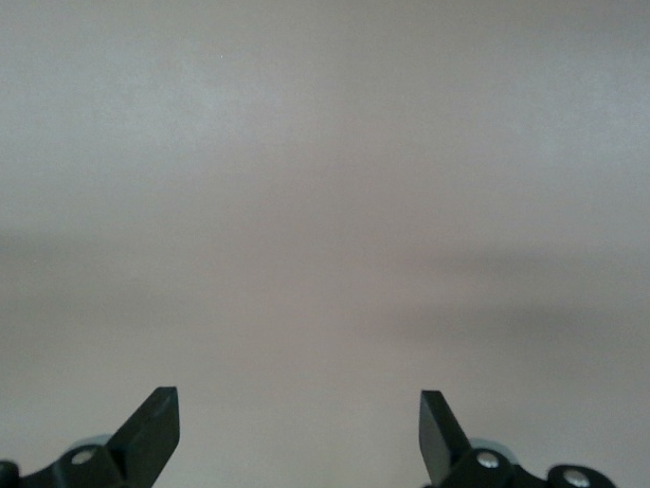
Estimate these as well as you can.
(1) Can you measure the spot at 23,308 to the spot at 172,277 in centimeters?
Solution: 22.4 cm.
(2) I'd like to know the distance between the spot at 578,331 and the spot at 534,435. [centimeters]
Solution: 16.3 cm.
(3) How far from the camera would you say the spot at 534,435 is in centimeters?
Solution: 56.7 cm.
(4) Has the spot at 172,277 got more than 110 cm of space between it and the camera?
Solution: No.
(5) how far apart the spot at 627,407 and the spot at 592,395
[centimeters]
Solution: 5.2 cm.
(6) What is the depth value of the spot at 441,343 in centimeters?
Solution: 54.8 cm.
